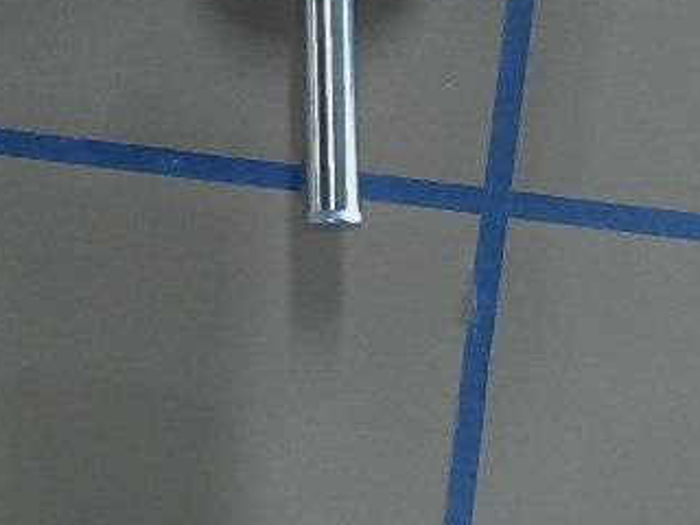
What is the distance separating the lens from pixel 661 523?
1.232 ft

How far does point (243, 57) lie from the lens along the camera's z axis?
0.371m

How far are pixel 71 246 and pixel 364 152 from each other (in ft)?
0.373

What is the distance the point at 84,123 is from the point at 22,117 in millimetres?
23

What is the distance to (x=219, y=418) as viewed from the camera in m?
0.369

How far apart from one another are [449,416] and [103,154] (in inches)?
6.25

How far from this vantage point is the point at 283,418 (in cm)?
37.0

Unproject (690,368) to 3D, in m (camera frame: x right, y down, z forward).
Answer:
(0.121, 0.038, 0.376)

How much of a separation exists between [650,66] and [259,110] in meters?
0.144

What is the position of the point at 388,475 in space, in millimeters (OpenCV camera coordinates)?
(13, 77, 371)

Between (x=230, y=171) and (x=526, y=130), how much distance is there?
10.9 centimetres

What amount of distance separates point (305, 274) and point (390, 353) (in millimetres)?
42

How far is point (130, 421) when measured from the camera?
0.367 meters

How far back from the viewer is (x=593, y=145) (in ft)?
1.232

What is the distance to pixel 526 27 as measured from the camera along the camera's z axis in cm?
37.5

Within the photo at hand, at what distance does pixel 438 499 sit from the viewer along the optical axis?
37.2 cm

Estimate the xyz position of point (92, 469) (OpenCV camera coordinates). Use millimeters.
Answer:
(-94, 75, 367)

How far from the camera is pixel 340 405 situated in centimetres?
37.1

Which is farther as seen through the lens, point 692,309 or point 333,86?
point 692,309

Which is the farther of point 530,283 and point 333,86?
point 530,283
